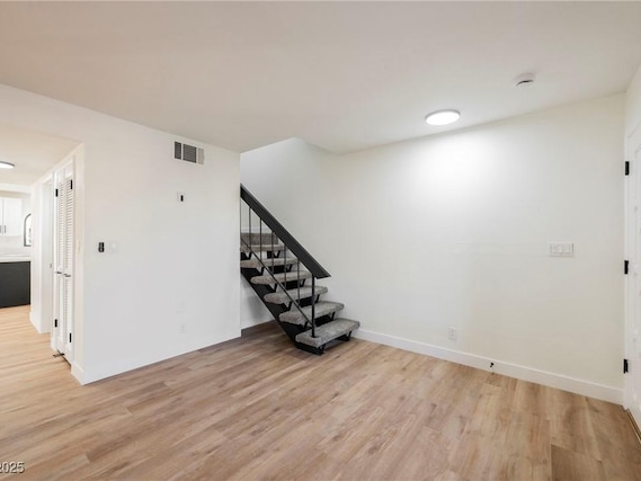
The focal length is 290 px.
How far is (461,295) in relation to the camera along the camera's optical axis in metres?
2.99

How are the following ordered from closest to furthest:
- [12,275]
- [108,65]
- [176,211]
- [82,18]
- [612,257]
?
[82,18] < [108,65] < [612,257] < [176,211] < [12,275]

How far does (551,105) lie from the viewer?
245 centimetres

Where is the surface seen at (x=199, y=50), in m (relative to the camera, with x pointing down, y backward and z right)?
(-1.15, -1.72, -0.73)

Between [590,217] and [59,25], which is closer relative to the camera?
[59,25]

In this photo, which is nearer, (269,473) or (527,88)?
(269,473)

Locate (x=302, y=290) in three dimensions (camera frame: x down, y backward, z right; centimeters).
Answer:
(70, -405, -26)

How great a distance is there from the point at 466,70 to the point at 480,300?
209 centimetres

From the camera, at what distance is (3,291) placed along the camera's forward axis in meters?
5.35

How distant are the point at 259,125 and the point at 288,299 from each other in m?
2.00

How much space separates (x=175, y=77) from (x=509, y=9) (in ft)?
6.74

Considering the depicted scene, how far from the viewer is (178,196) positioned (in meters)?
3.19

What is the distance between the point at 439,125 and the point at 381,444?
2.76 metres

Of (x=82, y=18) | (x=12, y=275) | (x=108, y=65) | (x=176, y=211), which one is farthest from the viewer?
(x=12, y=275)

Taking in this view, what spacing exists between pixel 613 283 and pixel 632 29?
177 cm

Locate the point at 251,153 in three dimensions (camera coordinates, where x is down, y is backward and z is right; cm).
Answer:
(-156, -514, -124)

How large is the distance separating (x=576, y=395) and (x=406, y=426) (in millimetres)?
1569

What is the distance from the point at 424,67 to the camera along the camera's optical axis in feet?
6.21

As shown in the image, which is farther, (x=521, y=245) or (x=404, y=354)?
(x=404, y=354)

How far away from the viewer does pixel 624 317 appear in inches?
87.5

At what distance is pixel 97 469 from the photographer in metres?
1.61

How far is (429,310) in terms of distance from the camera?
3.21 m

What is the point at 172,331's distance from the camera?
314 centimetres
